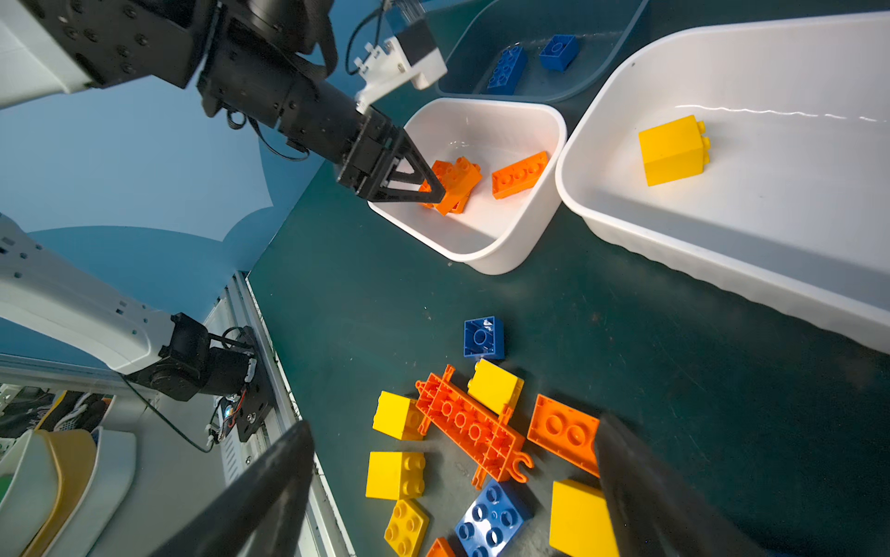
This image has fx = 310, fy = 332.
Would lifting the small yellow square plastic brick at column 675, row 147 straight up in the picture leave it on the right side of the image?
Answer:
Yes.
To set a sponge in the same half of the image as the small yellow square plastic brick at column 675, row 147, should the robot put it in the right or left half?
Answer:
Right.
